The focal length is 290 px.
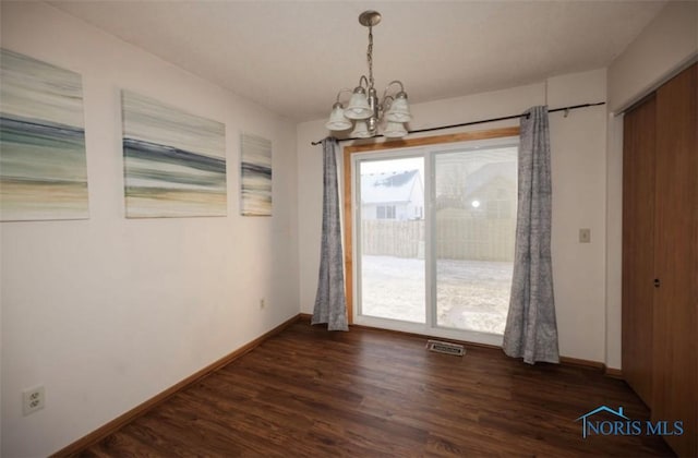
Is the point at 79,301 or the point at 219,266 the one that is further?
the point at 219,266

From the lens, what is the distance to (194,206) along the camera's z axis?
7.84ft

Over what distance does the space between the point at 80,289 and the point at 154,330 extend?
58 cm

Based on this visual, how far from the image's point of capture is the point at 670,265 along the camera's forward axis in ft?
5.54

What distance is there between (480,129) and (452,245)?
121 cm

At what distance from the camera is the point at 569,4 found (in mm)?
1665

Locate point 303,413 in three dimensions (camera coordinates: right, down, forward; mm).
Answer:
(-312, 1273, 2006)

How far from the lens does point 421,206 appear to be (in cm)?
327

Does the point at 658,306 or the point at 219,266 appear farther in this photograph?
the point at 219,266

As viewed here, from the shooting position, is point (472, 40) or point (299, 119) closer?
point (472, 40)

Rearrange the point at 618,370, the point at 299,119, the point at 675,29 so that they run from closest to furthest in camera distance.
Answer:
the point at 675,29
the point at 618,370
the point at 299,119

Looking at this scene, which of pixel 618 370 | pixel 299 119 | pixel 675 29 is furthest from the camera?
pixel 299 119

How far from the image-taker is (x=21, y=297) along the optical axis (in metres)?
1.51

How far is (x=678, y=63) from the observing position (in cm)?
157

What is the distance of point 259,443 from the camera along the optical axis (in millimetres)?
1759

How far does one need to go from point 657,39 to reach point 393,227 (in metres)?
2.43

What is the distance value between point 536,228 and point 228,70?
115 inches

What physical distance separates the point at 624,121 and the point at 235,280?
3591mm

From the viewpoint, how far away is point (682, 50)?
155 cm

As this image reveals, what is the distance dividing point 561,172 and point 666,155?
86cm

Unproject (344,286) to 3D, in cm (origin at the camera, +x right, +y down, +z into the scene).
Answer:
(-6, 68, 345)

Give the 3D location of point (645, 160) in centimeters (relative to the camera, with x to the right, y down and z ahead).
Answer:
(207, -48, 204)

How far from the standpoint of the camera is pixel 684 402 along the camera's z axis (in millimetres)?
1563
